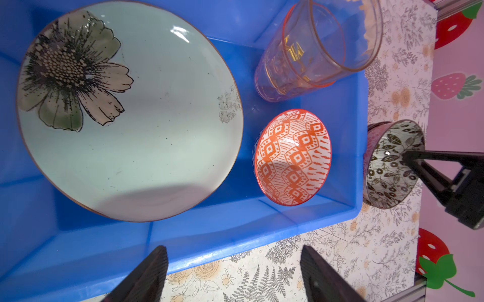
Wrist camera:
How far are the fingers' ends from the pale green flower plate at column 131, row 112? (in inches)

Close to 6.5 in.

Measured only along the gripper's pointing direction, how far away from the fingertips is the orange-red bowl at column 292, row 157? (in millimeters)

The orange-red bowl at column 292, row 157: 179 mm.

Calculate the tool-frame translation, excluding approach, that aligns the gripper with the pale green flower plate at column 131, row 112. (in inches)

It's 4.2 in to the left and 1.9 in up in the gripper's frame.

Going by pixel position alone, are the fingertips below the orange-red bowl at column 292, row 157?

Yes.

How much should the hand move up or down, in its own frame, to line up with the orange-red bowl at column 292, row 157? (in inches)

For the arm to point straight at the orange-red bowl at column 292, row 157, its up/down shift in the gripper's frame is 1.2 in down.

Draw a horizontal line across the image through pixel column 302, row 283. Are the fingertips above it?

Yes.

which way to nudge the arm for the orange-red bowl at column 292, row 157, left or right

Confirmed: right.

